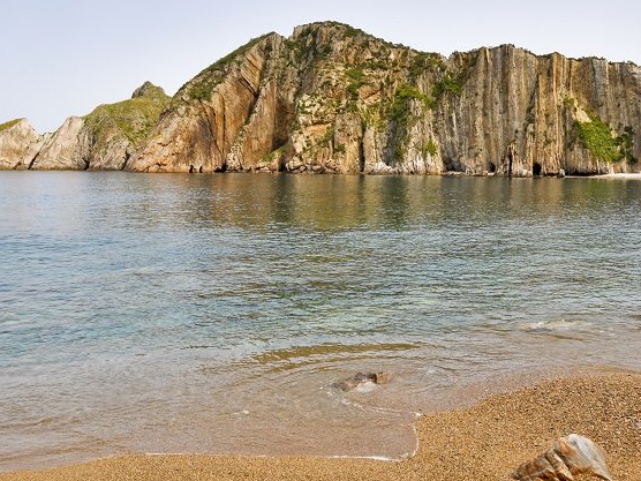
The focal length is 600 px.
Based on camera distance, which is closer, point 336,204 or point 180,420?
point 180,420

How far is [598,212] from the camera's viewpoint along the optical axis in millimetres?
64812

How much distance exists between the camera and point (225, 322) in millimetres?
23087

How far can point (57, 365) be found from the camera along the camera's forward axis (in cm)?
1838

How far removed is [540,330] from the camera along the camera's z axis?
21.9m

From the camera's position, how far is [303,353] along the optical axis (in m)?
19.4

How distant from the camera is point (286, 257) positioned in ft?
122

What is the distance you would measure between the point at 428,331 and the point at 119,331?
11.4m

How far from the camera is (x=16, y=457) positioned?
1279 centimetres

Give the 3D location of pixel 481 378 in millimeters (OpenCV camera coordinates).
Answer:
(4662, 4011, 17150)

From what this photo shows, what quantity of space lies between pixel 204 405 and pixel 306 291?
13130mm

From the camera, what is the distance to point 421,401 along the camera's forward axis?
1559cm

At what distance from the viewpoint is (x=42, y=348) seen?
65.1 feet

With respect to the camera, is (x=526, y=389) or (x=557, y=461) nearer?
(x=557, y=461)

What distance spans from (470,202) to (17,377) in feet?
214

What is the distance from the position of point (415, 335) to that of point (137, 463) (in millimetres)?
11809

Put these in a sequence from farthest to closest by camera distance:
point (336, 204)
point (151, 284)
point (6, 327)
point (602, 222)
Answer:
point (336, 204) > point (602, 222) > point (151, 284) > point (6, 327)

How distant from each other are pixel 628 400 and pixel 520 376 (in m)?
3.29

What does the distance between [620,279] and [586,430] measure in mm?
20419

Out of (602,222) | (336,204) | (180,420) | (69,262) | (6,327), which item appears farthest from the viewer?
(336,204)

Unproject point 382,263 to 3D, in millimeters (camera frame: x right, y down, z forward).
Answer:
(3672, 1377, 35352)

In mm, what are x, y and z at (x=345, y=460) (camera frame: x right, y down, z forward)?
(514, 4559, 12262)

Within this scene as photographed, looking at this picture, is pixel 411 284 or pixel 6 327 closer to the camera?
pixel 6 327
